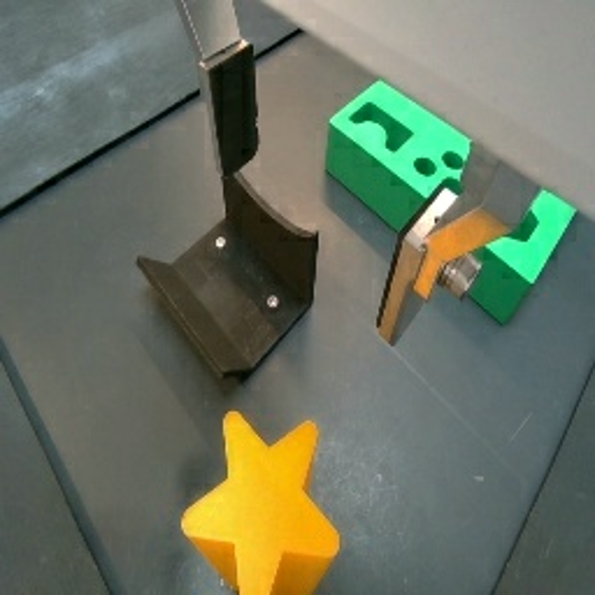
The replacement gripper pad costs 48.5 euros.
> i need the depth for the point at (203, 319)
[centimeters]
That's 31.4 cm.
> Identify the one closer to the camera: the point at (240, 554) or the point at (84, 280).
The closer one is the point at (240, 554).
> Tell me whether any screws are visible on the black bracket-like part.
Yes, two are visible.
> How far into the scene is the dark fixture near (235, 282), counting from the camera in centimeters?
Depth: 34.7 cm.
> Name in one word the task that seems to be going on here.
Manipulation
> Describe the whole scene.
A gripper reaches in over a dark grey surface, with its two fingers apart. A black angled holder sits near the middle, a yellow-orange star-shaped piece stands at the bottom, and a green block with cut-out holes lies at the upper right, partly hidden by the gripper.
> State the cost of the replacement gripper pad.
The replacement gripper pad costs 48.5 euros.
